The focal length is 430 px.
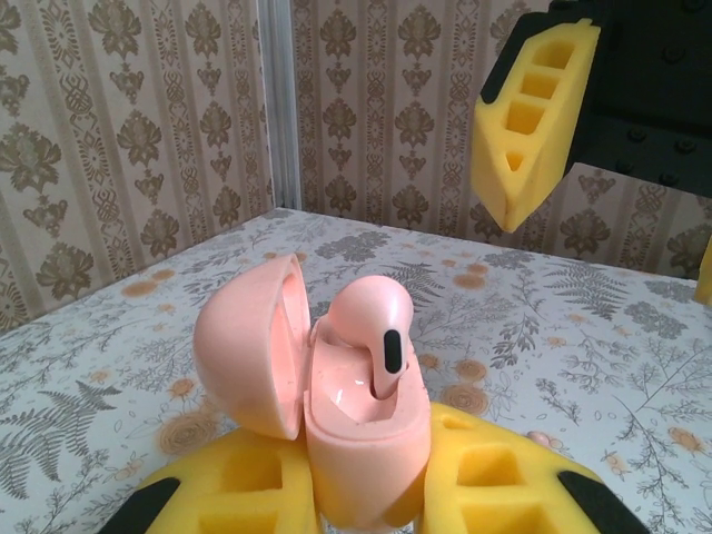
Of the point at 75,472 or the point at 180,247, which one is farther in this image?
the point at 180,247

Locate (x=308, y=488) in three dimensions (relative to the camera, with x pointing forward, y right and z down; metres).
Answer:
(0.061, -0.007, 0.031)

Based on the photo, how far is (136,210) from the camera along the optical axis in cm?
59.8

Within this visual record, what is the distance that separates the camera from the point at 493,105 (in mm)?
131

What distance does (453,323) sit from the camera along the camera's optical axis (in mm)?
466

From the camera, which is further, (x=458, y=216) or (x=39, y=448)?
(x=458, y=216)

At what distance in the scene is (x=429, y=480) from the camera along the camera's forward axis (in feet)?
0.202

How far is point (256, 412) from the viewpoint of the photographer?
6.2 centimetres

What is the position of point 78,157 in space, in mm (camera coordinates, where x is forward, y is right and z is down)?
(515, -338, -132)

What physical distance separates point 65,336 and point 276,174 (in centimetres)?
49.5

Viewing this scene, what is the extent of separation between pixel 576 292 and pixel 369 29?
500mm

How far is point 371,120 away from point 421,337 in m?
0.441

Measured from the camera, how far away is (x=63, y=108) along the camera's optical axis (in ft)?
1.609

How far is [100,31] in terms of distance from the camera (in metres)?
0.509

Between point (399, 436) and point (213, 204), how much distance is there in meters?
0.719

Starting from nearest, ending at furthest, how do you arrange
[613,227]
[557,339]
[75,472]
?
1. [75,472]
2. [557,339]
3. [613,227]

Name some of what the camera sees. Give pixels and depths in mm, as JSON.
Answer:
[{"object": "rounded lid", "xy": [250, 346], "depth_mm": 60}, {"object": "seated earbud", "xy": [378, 327], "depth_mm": 78}]

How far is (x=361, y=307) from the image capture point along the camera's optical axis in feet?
0.263
